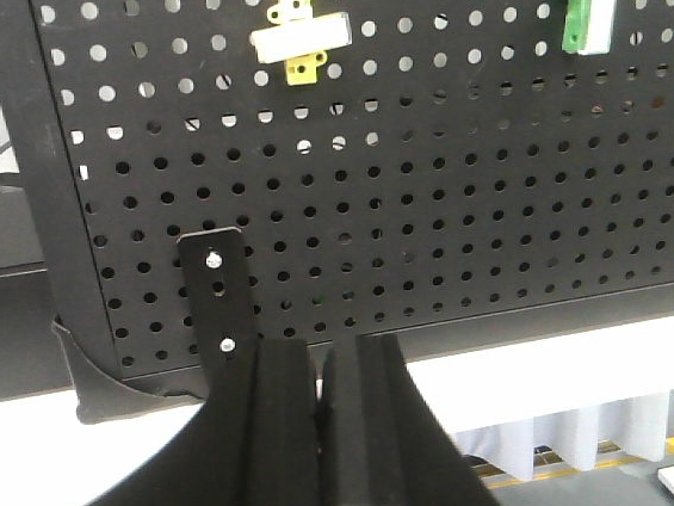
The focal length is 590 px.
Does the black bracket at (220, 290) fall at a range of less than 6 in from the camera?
nope
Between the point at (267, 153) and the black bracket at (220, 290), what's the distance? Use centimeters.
7.0 cm
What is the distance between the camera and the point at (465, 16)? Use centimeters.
25.2 cm
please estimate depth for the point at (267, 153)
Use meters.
0.262 m
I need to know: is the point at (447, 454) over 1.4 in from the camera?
yep
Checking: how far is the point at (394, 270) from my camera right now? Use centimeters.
29.6 cm
